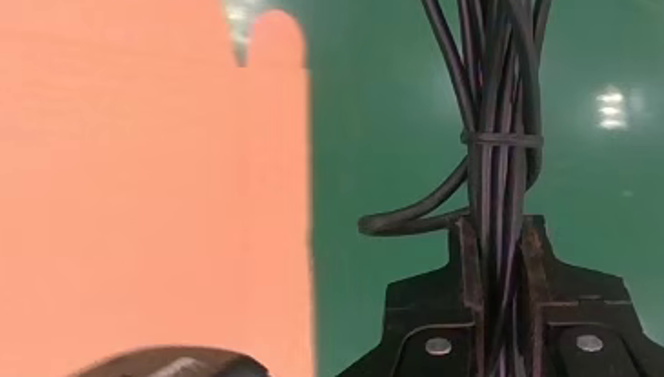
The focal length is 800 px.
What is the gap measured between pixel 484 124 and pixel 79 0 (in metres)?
0.391

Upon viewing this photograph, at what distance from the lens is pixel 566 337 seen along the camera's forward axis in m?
0.111

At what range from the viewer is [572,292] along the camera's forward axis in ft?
0.411

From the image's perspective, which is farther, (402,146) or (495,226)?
(402,146)

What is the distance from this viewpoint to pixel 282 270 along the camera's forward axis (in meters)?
0.534

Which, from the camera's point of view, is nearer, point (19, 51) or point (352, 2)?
point (19, 51)

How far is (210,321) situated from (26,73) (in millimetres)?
172

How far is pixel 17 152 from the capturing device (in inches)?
17.57

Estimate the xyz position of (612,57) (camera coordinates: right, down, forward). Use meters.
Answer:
(0.393, -0.184, 1.081)

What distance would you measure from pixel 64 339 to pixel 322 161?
0.852 feet

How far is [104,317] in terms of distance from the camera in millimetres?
461

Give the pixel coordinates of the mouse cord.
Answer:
(492, 10)

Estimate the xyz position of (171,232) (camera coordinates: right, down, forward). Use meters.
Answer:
(-0.093, 0.027, 0.490)

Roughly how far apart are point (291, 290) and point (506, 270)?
0.406m

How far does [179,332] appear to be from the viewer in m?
0.485

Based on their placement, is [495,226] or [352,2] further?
[352,2]

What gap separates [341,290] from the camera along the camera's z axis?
2.045 feet

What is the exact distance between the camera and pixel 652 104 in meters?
1.156
